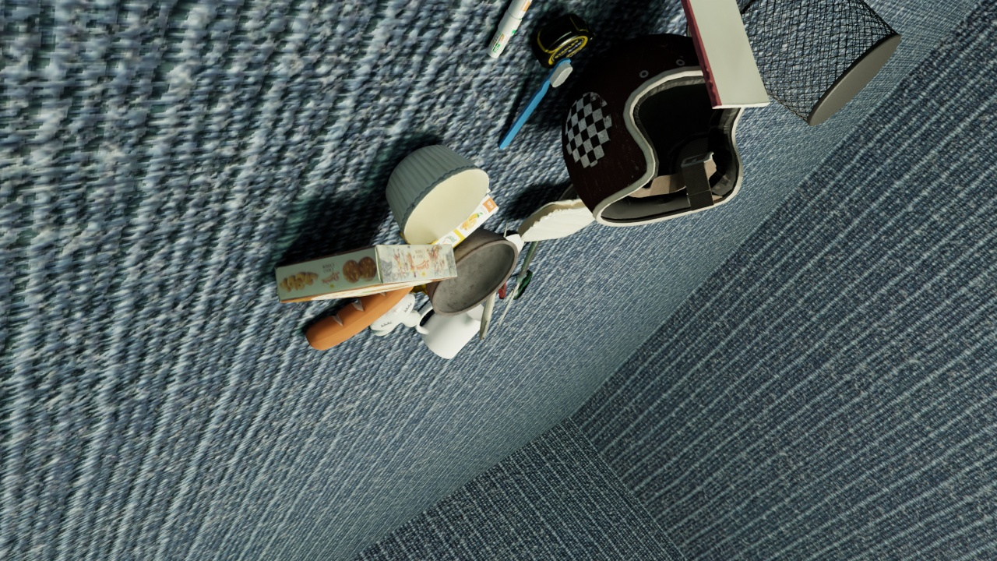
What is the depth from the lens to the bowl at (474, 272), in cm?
100.5
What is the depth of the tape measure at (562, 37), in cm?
75.3
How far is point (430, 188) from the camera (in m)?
0.762
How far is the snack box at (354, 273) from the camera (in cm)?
79.4
